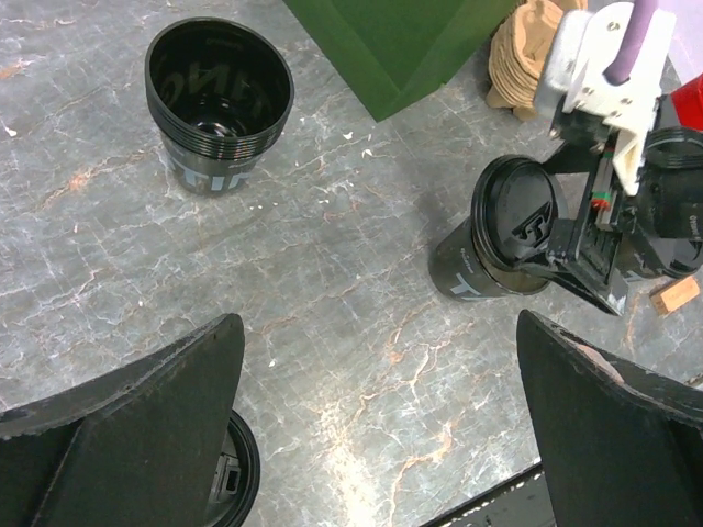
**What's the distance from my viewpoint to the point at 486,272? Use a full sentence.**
Along the camera's viewing axis, the point at 486,272 is 14.0 in out.

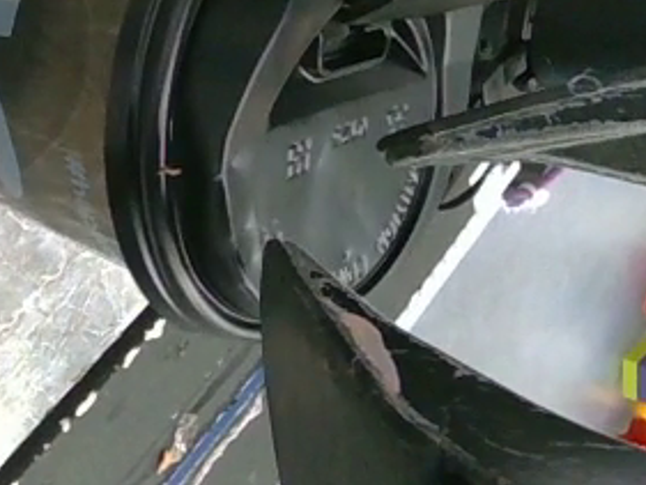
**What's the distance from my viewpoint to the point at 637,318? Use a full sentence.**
Along the camera's viewing axis, the point at 637,318 is 30.1 in out.

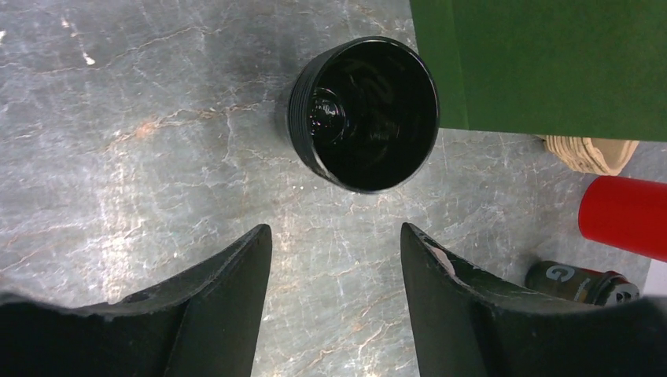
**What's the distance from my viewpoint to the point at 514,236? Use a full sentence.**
Along the camera's viewing axis, the point at 514,236 is 17.9 in out.

